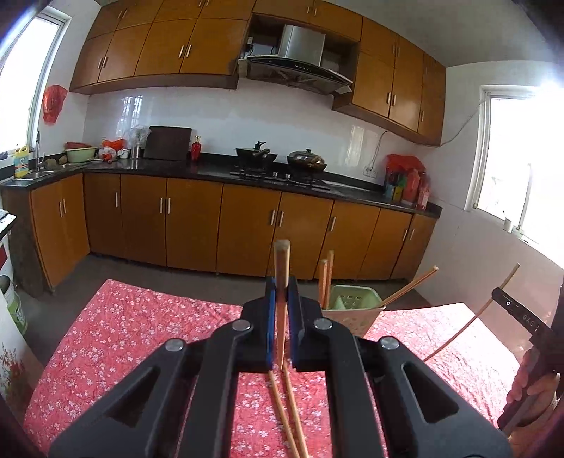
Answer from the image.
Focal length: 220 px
please estimate depth for the point at <283, 172>
Measure in m. A rough figure will do. Just the number.
=> 1.7
Compared with the point at <403, 194>, is the point at <349, 201> closer to the camera? Reply YES or NO.
=> YES
Estimate the true distance between the point at <365, 251> and the point at <403, 194>. Measure in m. A rough figure will do. Just the number.
=> 0.8
Tell me how far it is between the point at <283, 172> and the point at <349, 201>. Measure in m. A rough figure will do. Just the number.
=> 0.6
Which object has the greater depth, the point at <312, 91> or the point at <249, 70>?
=> point at <312, 91>
Distance of the point at <210, 281> from the lens in m? A rough figure will do. Just the number.
=> 1.5
Say the depth of the point at <365, 251>. Measure in m. A rough figure will do. Just the number.
=> 1.7
